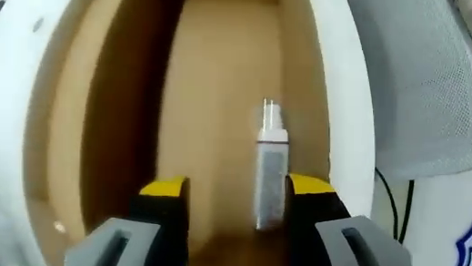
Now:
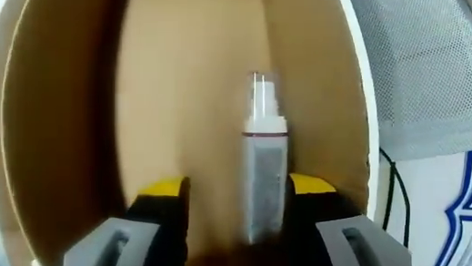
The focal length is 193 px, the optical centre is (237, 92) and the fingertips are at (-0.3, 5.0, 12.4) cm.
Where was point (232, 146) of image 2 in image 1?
[248, 150]
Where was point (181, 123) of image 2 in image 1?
[212, 130]
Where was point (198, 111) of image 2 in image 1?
[225, 122]
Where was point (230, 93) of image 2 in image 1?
[248, 110]
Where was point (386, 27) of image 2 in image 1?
[392, 58]
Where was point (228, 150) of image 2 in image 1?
[245, 153]
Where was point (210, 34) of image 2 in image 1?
[237, 63]
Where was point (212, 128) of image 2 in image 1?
[234, 136]
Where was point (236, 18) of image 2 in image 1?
[258, 52]
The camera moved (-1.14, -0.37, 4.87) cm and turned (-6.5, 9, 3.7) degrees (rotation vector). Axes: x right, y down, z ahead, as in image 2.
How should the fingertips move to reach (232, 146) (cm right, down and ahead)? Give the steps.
Match in image 1: (248, 150)
Lens distortion: small
Without the rotation = (248, 150) rotated by (6.5, -9, -3.7) degrees = (221, 127)
Shift in y = 127 - 146 = -19 px
Pixels from centre = 127 - 92 = 35 px
Depth = (focal length * move down - pixels from centre * move ahead) / shift = (193 * (-0.37) - 35 * 4.87) / (-19) = (-71.41 - 170.45) / (-19) = -241.86 / (-19) = 12.7 cm
Right of the camera ≈ -0.4 cm
Down from the camera ≈ 3.7 cm
From the fingertips = (right, down, depth) - fingertips = (-0.4, 3.7, 12.7) - (-0.3, 5.0, 12.4) = (-0.1, -1.3, 0.3) cm
Would closing now pinch that exact spot? maybe
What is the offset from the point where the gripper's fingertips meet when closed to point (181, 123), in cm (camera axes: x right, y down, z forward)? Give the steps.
Match in image 1: (212, 130)
Lens distortion: small
Without the rotation = (212, 130) rotated by (6.5, -9, -3.7) degrees = (183, 111)
Shift in y = 111 - 123 = -12 px
Pixels from centre = 111 - 92 = 19 px
Depth = (focal length * move down - pixels from centre * move ahead) / shift = (193 * (-0.37) - 19 * 4.87) / (-12) = (-71.41 - 92.53) / (-12) = -163.94 / (-12) = 13.7 cm
Right of the camera ≈ -4.2 cm
Down from the camera ≈ 2.3 cm
From the fingertips = (right, down, depth) - fingertips = (-4.2, 2.3, 13.7) - (-0.3, 5.0, 12.4) = (-3.9, -2.7, 1.3) cm
Would closing now pinch that exact spot? no
